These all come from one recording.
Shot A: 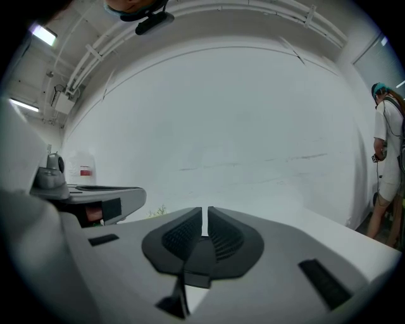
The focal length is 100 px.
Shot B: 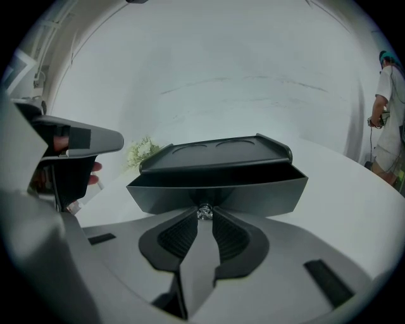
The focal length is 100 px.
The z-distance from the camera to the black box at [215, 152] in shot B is 16.3 cm.
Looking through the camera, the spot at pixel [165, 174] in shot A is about 54.0 cm away.
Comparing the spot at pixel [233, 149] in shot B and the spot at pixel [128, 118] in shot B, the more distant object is the spot at pixel [128, 118] in shot B.
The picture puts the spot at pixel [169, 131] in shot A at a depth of 55.7 cm.
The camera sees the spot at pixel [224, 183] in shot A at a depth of 47.8 cm.
